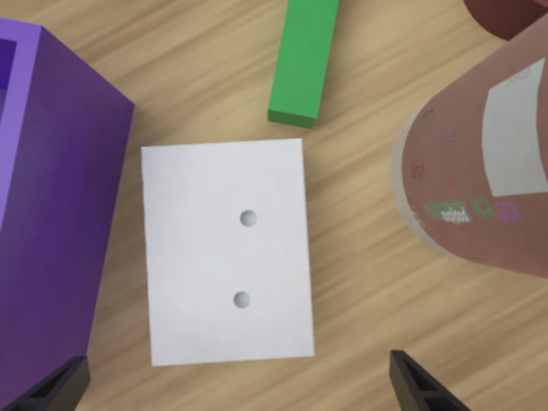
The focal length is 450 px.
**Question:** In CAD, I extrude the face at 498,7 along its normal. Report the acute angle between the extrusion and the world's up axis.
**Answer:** approx. 90 deg

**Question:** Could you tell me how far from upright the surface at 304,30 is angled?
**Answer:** approx. 90 deg

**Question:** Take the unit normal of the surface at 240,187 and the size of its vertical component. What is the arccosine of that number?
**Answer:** approx. 0 deg

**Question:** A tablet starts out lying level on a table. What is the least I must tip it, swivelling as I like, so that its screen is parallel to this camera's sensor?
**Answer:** approx. 2 deg

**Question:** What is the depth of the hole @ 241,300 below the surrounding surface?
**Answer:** approx. 0.004 m

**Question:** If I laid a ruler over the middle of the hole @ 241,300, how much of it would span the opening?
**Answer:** approx. 0.005 m

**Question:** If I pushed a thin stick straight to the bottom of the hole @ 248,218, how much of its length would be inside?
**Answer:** approx. 0.004 m

